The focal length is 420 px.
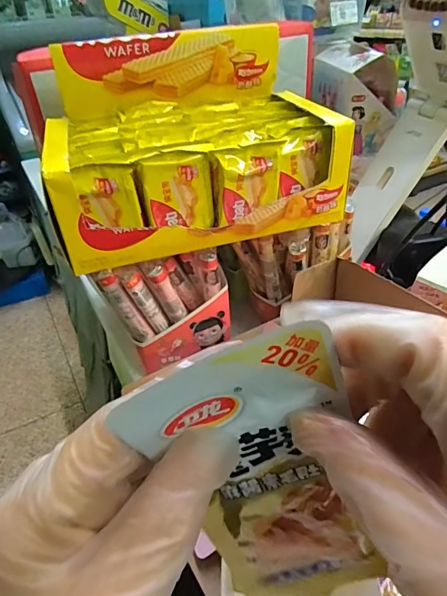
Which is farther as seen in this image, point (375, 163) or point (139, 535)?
point (375, 163)

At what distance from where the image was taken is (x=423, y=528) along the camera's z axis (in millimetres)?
105

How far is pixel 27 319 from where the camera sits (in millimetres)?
2071

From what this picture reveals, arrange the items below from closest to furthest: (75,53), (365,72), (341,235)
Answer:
1. (75,53)
2. (341,235)
3. (365,72)

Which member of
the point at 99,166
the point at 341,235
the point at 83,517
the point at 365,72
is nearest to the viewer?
the point at 83,517

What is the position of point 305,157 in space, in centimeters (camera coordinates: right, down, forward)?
(7.6, -13.0, 39.2)

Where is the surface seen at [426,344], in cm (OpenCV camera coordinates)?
(5.0, 1.2, 10.5)

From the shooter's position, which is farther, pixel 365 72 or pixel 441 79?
pixel 365 72

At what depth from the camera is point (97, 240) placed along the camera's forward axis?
1.183 feet

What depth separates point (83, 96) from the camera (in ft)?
1.370

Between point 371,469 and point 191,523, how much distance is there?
5.8 centimetres

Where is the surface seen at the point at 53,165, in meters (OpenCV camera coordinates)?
(-0.131, -0.102, 0.325)

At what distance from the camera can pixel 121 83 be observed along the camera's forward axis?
16.61 inches

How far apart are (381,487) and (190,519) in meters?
0.059

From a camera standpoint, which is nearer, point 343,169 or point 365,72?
point 343,169

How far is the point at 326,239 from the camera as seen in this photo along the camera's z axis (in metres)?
0.470

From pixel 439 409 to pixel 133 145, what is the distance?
33.8cm

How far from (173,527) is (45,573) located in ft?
0.122

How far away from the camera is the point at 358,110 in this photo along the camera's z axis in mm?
564

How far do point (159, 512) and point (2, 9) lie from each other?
2201mm

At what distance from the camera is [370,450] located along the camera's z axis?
118 millimetres

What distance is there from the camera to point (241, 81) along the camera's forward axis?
461 mm

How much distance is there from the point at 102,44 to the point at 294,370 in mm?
395
